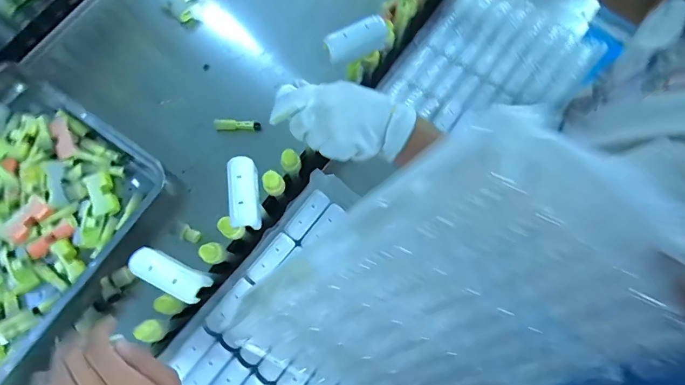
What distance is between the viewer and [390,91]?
674mm

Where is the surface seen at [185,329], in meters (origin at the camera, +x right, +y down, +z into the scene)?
(-0.211, 0.183, 0.529)

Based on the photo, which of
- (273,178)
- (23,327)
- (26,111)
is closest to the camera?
(273,178)

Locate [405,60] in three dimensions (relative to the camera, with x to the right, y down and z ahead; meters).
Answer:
(0.112, -0.234, 0.700)

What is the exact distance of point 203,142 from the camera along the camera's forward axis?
73.1cm

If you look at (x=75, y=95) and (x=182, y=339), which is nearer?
(x=182, y=339)

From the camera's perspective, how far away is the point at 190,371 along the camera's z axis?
501 mm

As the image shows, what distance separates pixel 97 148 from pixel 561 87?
805 mm

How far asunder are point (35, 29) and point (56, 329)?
572 mm

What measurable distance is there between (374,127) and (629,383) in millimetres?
315

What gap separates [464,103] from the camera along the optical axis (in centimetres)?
65.4

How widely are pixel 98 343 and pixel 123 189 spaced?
0.376 metres

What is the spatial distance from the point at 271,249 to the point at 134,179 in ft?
1.030

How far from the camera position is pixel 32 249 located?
0.634 m

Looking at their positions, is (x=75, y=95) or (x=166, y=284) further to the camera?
(x=75, y=95)

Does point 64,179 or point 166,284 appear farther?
point 64,179

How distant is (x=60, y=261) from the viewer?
63.2 cm

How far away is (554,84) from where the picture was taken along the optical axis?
2.171ft

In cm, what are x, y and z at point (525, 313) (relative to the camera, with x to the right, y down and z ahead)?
(13.1, 8.6, 28.3)

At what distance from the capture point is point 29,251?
2.079 feet

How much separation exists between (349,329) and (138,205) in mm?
471

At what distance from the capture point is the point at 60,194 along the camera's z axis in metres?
0.659

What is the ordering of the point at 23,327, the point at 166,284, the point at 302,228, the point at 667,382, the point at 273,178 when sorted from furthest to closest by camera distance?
the point at 23,327 → the point at 302,228 → the point at 273,178 → the point at 166,284 → the point at 667,382
